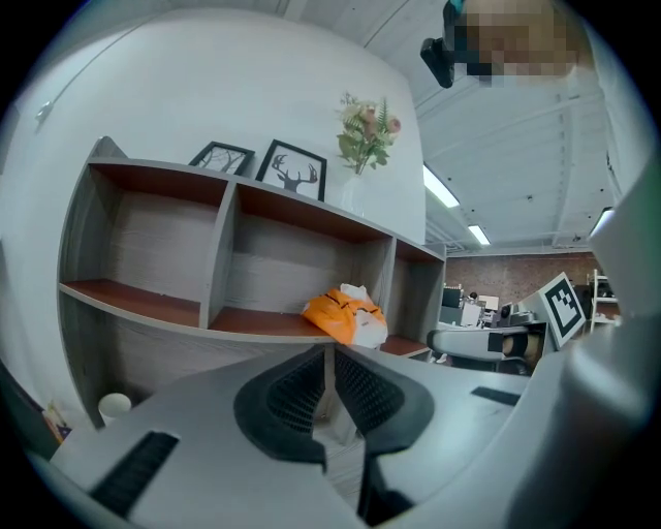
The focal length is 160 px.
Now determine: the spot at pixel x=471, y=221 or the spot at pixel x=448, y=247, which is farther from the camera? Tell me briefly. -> That's the spot at pixel x=448, y=247.
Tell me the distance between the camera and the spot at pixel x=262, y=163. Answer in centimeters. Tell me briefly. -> The spot at pixel x=262, y=163 sits about 29.4 centimetres away.
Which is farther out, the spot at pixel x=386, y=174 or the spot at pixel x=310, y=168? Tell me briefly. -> The spot at pixel x=386, y=174, it's more distant.
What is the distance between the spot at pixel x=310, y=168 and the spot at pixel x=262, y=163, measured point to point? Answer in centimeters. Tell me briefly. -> I get 11.7 centimetres.
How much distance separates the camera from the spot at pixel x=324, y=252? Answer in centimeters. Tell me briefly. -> Roughly 38.8 centimetres.
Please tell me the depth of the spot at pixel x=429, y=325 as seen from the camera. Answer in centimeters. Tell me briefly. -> The camera is 43.7 centimetres from the spot at pixel x=429, y=325.
